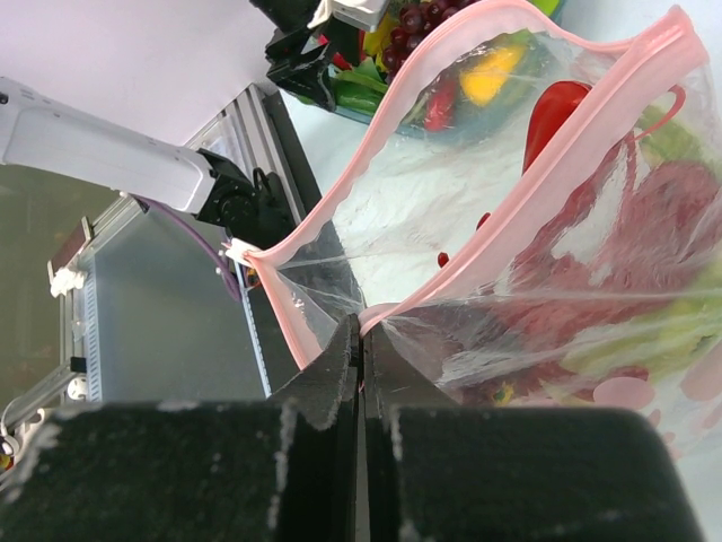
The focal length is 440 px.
Question: Can you measure pixel (2, 419) to pixel (526, 433), in cm?
Answer: approx 112.8 cm

Question: Distance, pixel (595, 430) to pixel (411, 37), in cm?
Answer: 45.2 cm

Question: So how far is pixel (96, 101) from pixel (78, 382), in cm?
Answer: Looks like 47.6 cm.

